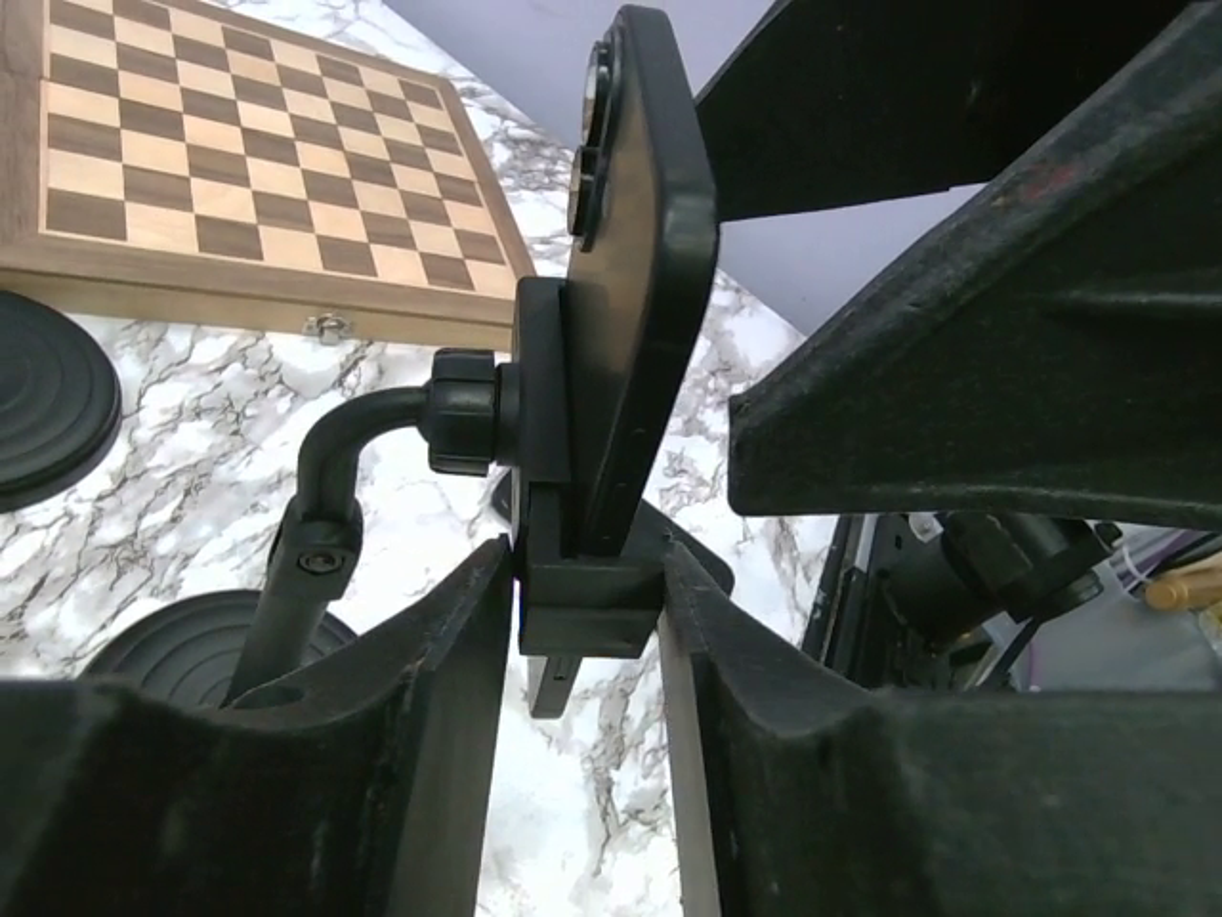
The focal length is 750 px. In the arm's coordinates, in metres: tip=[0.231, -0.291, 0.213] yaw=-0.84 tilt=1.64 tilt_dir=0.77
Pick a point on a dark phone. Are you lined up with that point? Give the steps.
Dark phone: at (642, 266)
Where the gripper would land if it went straight down: (354, 848)
Offset right in the picture ~ -0.024 m, ignoring height (the point only appears right of the landing spot because of the viewpoint)
Offset up in the picture ~ -0.010 m, ignoring height (the point only appears above the landing spot because of the viewpoint)
Picture right, in the arm's axes = (cos(yaw), sin(yaw)) = (cos(-0.84), sin(-0.84)) = (0.667, -0.745)
Picture up, in the arm's axes = (-sin(yaw), cos(yaw)) = (0.745, 0.667)
Move = offset right * picture right + offset up * picture up = -0.024 * (0.667, -0.745) + (-0.010) * (0.745, 0.667) = (-0.023, 0.011) m
Target = tip + move = (0.231, -0.291) + (-0.023, 0.011) = (0.208, -0.280) m
Length of the move = sqrt((-0.023)**2 + 0.011**2) = 0.025 m
Lined up (within 0.02 m)? 0.025 >= 0.02, so no
